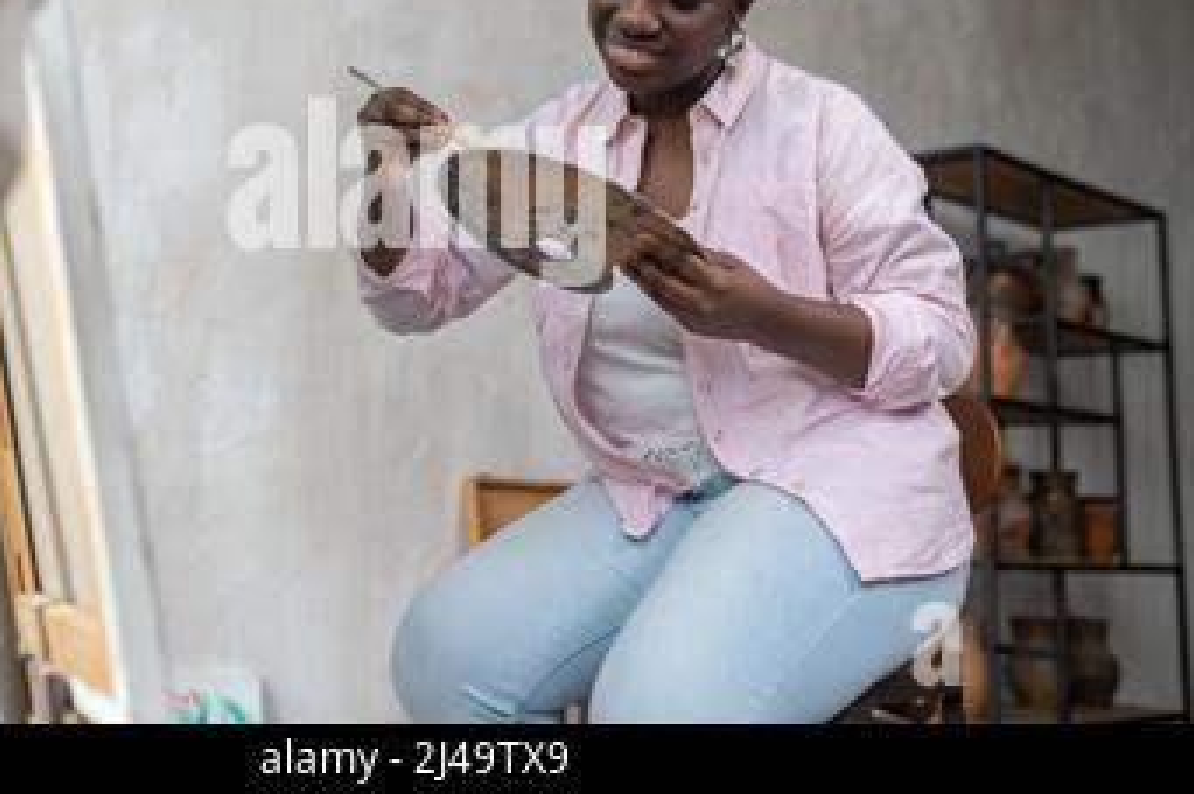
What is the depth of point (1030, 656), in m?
3.10
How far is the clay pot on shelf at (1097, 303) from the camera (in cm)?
342.3
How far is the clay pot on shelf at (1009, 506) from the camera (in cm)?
310.0
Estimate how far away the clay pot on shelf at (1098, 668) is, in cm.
311.7
